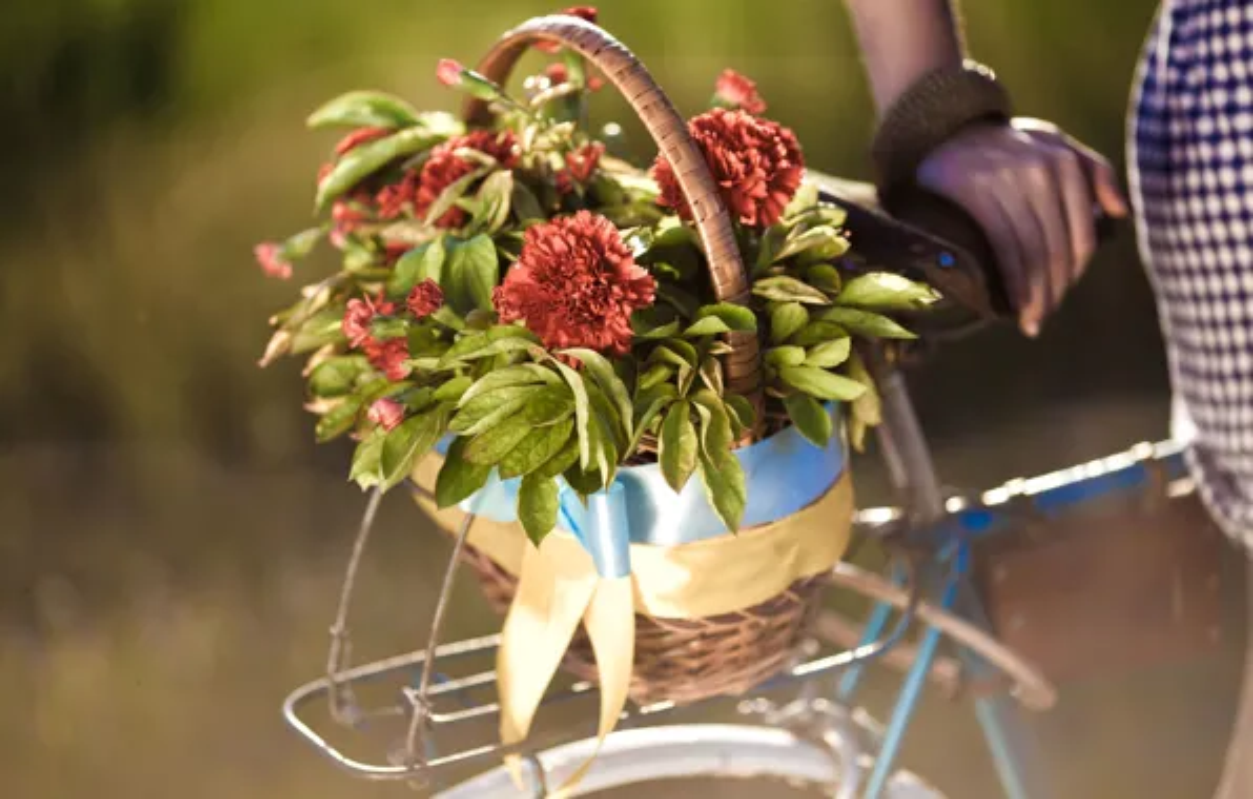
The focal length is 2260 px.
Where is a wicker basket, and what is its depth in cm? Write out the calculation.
Position in the image: (711, 636)
Edges: (610, 36), (711, 692)
Span in pixels = √((711 - 610)² + (692 - 36)²) = 664 px
Real span ≈ 32.1 cm
Depth = focal length · real span / span in pixels = 2260 · 32.1 / 664 = 109.3 cm
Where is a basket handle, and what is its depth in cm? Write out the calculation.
Position in the image: (665, 141)
Edges: (547, 19), (757, 402)
Span in pixels = √((757 - 547)² + (402 - 19)²) = 437 px
Real span ≈ 19.5 cm
Depth = focal length · real span / span in pixels = 2260 · 19.5 / 437 = 100.8 cm
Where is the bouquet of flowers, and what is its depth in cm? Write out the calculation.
Position in the image: (570, 293)
Edges: (268, 274), (930, 299)
Span in pixels = √((930 - 268)² + (299 - 274)²) = 662 px
Real span ≈ 31.0 cm
Depth = focal length · real span / span in pixels = 2260 · 31.0 / 662 = 105.8 cm
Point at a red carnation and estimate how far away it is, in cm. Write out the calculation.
Position in the image: (574, 284)
Edges: (509, 270), (650, 303)
Span in pixels = √((650 - 509)² + (303 - 270)²) = 145 px
Real span ≈ 6.4 cm
Depth = focal length · real span / span in pixels = 2260 · 6.4 / 145 = 99.8 cm
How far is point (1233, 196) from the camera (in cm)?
119.3
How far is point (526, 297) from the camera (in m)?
1.014
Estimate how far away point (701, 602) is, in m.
1.062
